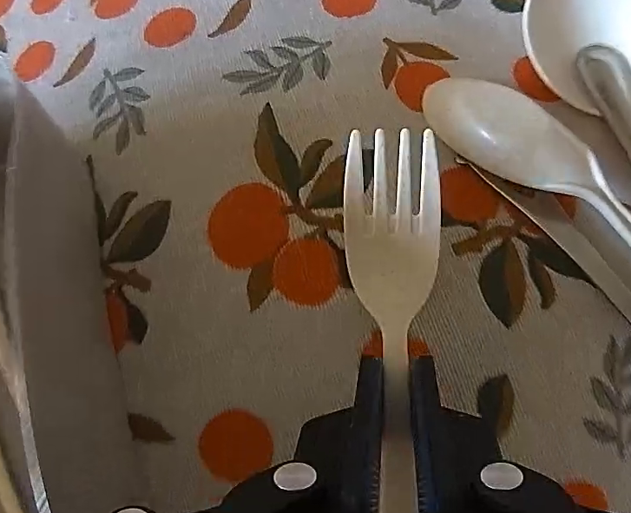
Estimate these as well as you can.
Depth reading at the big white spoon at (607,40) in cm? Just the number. 16
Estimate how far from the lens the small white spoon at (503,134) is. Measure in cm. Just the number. 15
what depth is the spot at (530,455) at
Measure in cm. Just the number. 13
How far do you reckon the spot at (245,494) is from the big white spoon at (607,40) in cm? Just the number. 19
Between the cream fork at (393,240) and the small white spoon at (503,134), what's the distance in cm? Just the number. 5
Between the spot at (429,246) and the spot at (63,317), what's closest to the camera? spot at (63,317)
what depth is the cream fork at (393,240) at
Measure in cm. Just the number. 14
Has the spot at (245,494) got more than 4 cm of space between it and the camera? Yep.
